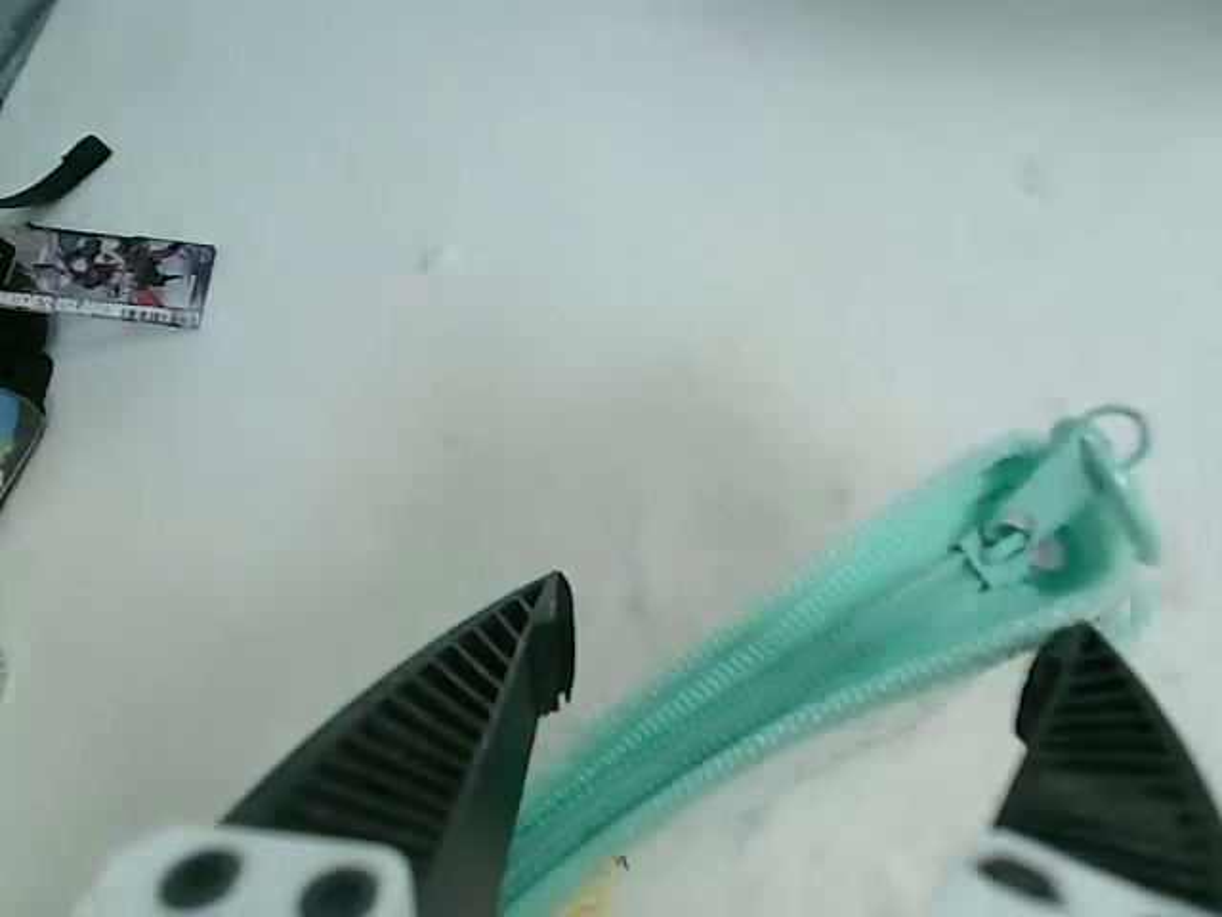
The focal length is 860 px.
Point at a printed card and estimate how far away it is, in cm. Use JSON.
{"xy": [105, 277], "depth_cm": 46.3}
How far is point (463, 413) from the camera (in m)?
0.40
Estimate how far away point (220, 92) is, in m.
0.52
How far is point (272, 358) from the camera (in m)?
0.44
